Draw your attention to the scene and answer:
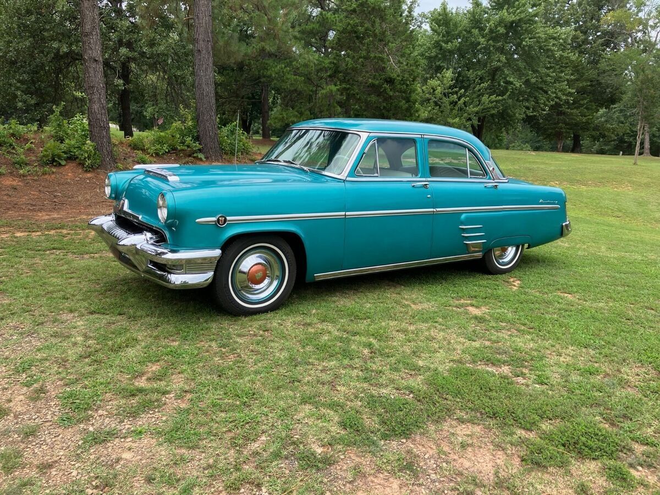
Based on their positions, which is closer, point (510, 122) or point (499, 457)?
point (499, 457)

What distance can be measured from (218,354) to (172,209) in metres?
1.12

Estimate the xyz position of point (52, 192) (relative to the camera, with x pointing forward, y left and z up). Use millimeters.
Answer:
(8703, 5111, 1008)

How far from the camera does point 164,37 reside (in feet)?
63.4

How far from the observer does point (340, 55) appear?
20828 millimetres

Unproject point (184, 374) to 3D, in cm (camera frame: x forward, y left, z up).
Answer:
(306, 94, -83)

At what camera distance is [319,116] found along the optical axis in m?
24.0

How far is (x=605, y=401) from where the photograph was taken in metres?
3.00

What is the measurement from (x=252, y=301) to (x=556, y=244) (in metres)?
5.74

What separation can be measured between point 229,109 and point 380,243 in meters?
32.7

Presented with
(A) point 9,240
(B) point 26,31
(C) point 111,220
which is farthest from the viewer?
(B) point 26,31

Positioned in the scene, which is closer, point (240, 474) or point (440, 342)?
point (240, 474)

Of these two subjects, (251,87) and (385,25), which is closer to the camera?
(385,25)

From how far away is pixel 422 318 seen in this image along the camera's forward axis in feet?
13.8

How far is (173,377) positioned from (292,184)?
6.15 ft

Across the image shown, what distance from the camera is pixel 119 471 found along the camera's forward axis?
7.29 feet

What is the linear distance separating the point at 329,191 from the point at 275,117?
23790mm

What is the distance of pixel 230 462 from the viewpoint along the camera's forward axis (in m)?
2.31

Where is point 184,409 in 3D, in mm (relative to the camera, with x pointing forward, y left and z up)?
(2705, 833, -927)

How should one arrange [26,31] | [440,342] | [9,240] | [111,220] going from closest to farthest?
[440,342]
[111,220]
[9,240]
[26,31]

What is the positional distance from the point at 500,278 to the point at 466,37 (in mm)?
33120

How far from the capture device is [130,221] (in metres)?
4.33

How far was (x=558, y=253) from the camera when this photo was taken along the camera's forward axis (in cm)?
709
